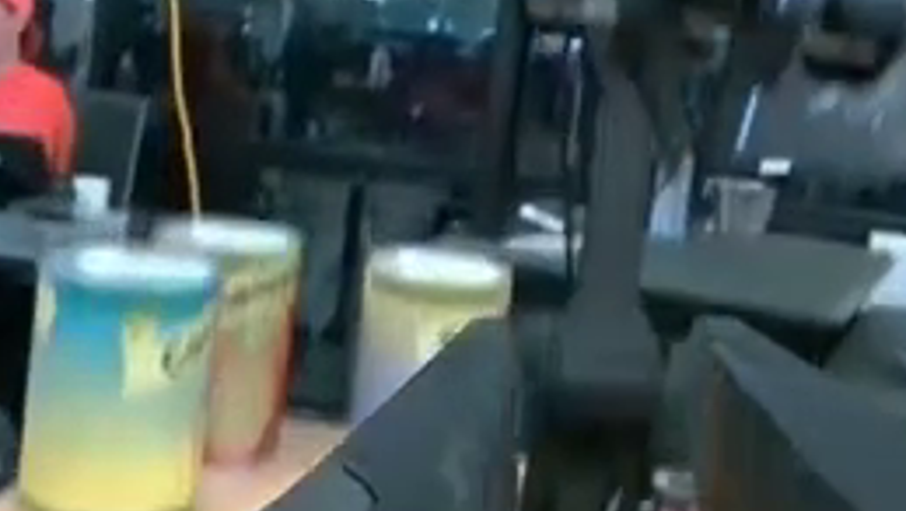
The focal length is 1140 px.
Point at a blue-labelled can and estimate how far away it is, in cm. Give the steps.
Position in the image: (120, 320)
Edges: (32, 378), (206, 396)
Apparent span = √((206 - 32)² + (396 - 378)²) = 175 px
Actual span ≈ 6.2 cm
Distance = focal length × actual span / apparent span = 1140 × 6.2 / 175 = 40.4 cm
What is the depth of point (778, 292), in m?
1.235
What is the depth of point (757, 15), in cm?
53.1
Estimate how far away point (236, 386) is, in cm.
49.8
